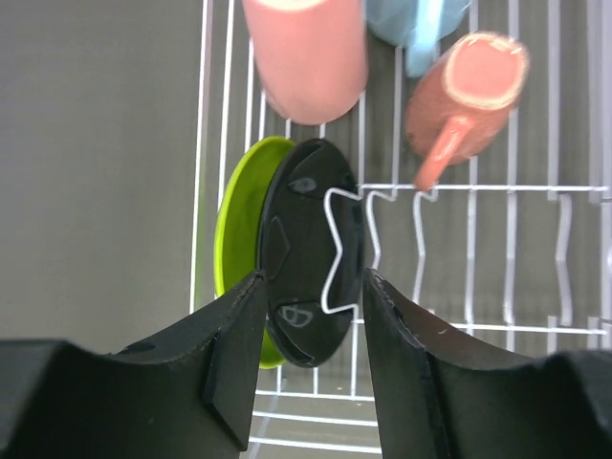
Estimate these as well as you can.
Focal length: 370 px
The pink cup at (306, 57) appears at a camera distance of 22.2 centimetres.
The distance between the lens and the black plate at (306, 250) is 22.9 centimetres.
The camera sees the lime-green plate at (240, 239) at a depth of 19.6 centimetres.
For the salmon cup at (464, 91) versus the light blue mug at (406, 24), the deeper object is the light blue mug.
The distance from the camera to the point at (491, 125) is 22.6 centimetres.
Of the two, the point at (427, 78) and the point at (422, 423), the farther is the point at (427, 78).
